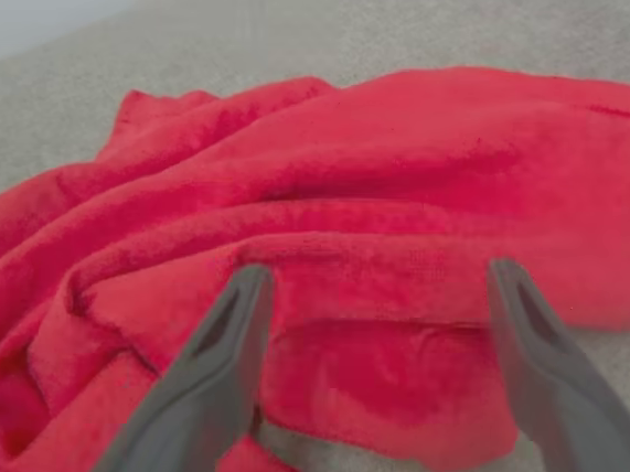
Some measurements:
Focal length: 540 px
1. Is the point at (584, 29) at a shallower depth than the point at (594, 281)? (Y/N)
N.
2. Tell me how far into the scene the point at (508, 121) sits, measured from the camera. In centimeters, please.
19.0
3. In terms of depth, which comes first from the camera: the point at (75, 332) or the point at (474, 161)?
point at (75, 332)
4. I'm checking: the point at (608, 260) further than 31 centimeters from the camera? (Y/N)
N.
